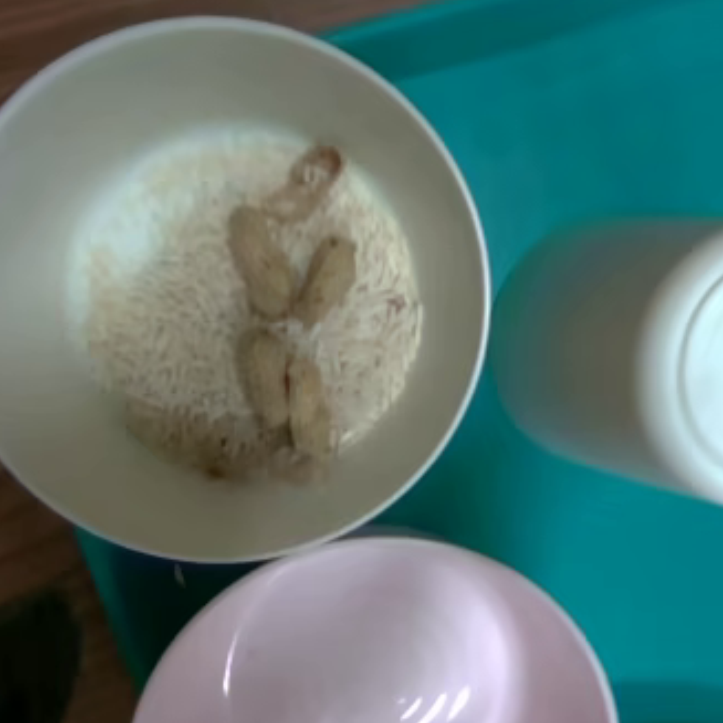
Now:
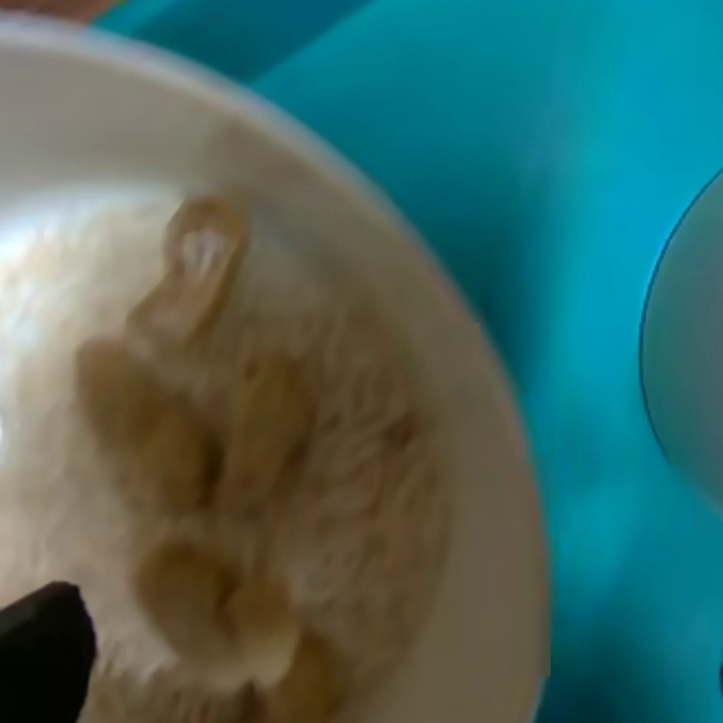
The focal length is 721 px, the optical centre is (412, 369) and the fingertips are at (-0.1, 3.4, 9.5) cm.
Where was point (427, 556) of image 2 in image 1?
[405, 371]
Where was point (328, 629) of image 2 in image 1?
[336, 404]
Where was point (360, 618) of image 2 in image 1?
[356, 401]
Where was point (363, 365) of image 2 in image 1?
[387, 261]
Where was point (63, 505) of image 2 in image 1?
[189, 302]
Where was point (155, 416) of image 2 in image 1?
[272, 257]
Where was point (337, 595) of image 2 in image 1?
[345, 385]
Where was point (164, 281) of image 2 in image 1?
[286, 187]
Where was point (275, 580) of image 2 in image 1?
[311, 372]
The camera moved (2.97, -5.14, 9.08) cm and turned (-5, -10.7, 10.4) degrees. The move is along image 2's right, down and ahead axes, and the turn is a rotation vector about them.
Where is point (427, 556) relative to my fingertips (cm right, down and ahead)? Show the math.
In image 1: (405, 371)
Lens distortion: small
Corrected for the turn = (405, 371) rotated by (5, 10.7, -10.4) degrees = (535, 297)
Parallax in y = 297 - 556 = -259 px
Pixels from centre = 297 - 369 = -72 px
Depth = (focal length · move down - pixels from centre · move ahead) / parallax = (721 · (-5.14) - (-72) · 9.08) / (-259) = (-3705.94 - (-653.76)) / (-259) = -3052.18 / (-259) = 11.8 cm
Right of the camera = (x - centre x) · depth / focal length = (427 - 412) · 11.8 / 721 = 0.2 cm
Down from the camera = (y - centre y) · depth / focal length = (556 - 369) · 11.8 / 721 = 3.1 cm
Offset = (right, down, depth) - fingertips = (0.2, 3.1, 11.8) - (-0.1, 3.4, 9.5) = (0.3, -0.3, 2.3) cm
Between the fingers? no
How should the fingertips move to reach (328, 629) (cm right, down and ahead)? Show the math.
In image 1: (336, 404)
Lens distortion: small
Corrected for the turn = (336, 404) rotated by (5, 10.7, -10.4) degrees = (472, 342)
Parallax in y = 342 - 629 = -287 px
Pixels from centre = 342 - 369 = -27 px
Depth = (focal length · move down - pixels from centre · move ahead) / parallax = (721 · (-5.14) - (-27) · 9.08) / (-287) = (-3705.94 - (-245.16)) / (-287) = -3460.78 / (-287) = 12.1 cm
Right of the camera = (x - centre x) · depth / focal length = (328 - 412) · 12.1 / 721 = -1.4 cm
Down from the camera = (y - centre y) · depth / focal length = (629 - 369) · 12.1 / 721 = 4.4 cm
Offset = (right, down, depth) - fingertips = (-1.4, 4.4, 12.1) - (-0.1, 3.4, 9.5) = (-1.3, 1.0, 2.6) cm
Between the fingers? no
